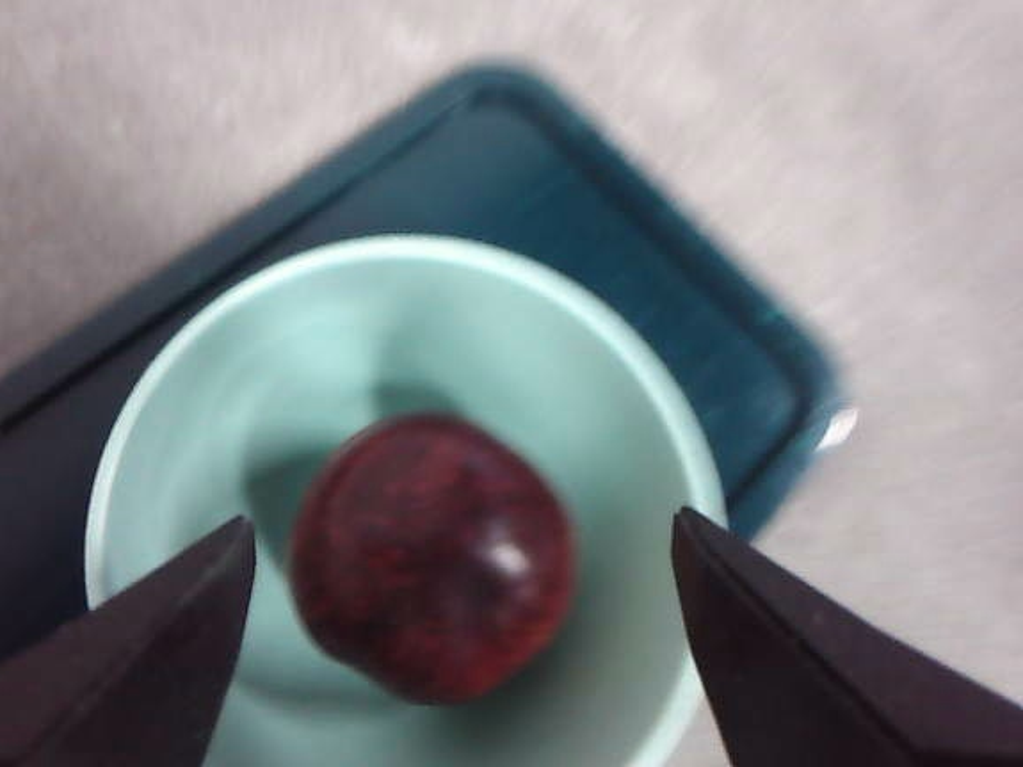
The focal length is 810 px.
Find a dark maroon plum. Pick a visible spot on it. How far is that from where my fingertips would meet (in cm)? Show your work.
Where the fingertips would meet: at (473, 535), depth: about 12.3 cm
Dark maroon plum: at (433, 559), depth: about 15.2 cm
Ahead = object depth - fingertip depth = 15.2 - 12.3 = 2.9 cm
Right of the fingertips: about -0.7 cm
Down from the fingertips: about 1.2 cm
Total distance = sqrt(ahead^2 + right^2 + down^2) = sqrt(2.9^2 + (-0.7)^2 + 1.2^2) = 3.2 cm
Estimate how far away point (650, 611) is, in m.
0.177
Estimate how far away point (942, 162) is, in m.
0.299
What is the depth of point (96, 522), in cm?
14.8
